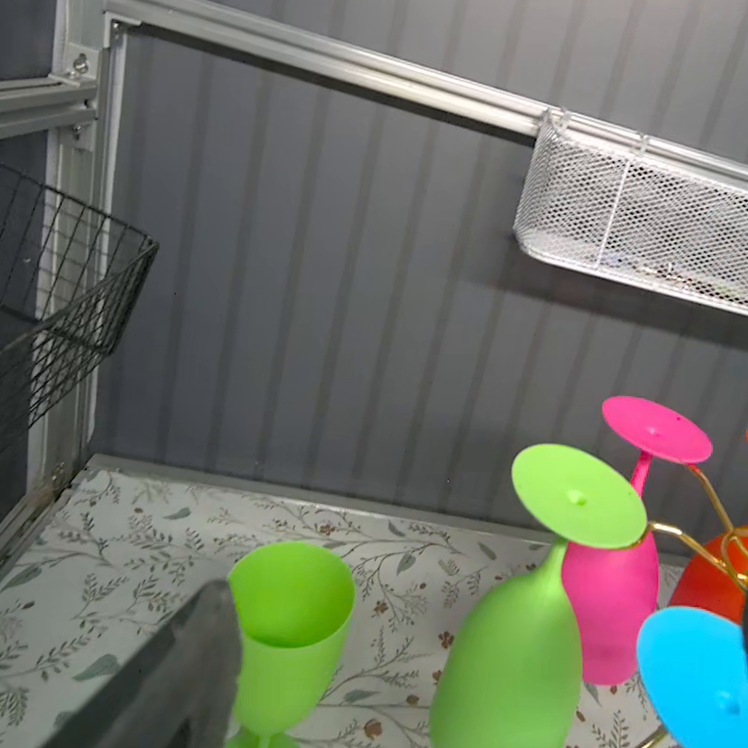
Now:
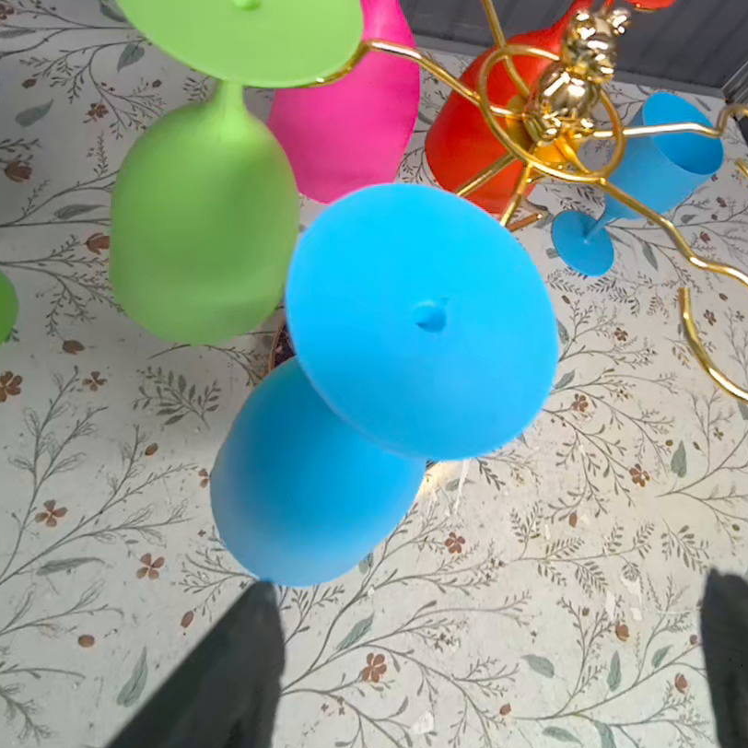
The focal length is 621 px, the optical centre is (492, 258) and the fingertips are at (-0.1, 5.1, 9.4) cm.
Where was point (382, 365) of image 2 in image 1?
[708, 734]
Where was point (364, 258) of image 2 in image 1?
[682, 658]
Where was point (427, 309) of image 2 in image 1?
[726, 699]
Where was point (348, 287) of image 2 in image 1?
[678, 680]
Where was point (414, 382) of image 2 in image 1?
out of view
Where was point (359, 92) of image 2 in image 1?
[621, 575]
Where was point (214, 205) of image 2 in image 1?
[532, 653]
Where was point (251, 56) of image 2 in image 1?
[587, 530]
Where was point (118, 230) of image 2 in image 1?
[453, 678]
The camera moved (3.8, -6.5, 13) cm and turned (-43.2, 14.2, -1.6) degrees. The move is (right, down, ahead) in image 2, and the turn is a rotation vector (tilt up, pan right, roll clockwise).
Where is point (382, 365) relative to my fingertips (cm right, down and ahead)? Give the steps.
In image 1: (708, 734)
Lens distortion: small, but non-square pixels can throw off triangulation
Depth ≈ 15.2 cm
Right of the camera ≈ -2.7 cm
Down from the camera ≈ 2.4 cm
Offset = (right, down, depth) - fingertips = (-2.7, 2.4, 15.2) - (-0.1, 5.1, 9.4) = (-2.6, -2.7, 5.8) cm
Would the fingertips close on that exact spot? no
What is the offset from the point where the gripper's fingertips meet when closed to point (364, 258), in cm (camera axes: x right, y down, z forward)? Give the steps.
In image 1: (682, 658)
Lens distortion: small
With the camera's turn undone = (682, 658) rotated by (43.2, -14.2, 1.6) degrees = (498, 140)
Shift in x = 498 - 364 = 134 px
Pixels from centre = 498 - 492 = 6 px
Depth = (focal length × move right - pixels from centre × move ahead) / shift = (621 × 3.8 - 6 × 13) / 134 = (2359.8 - 78) / 134 = 2281.8 / 134 = 17.0 cm
Right of the camera = (x - centre x) × depth / focal length = (364 - 492) × 17.0 / 621 = -3.5 cm
Down from the camera = (y - centre y) × depth / focal length = (258 - 258) × 17.0 / 621 = 0.0 cm
Offset = (right, down, depth) - fingertips = (-3.5, 0.0, 17.0) - (-0.1, 5.1, 9.4) = (-3.4, -5.1, 7.6) cm
Would the fingertips close on that exact spot? no
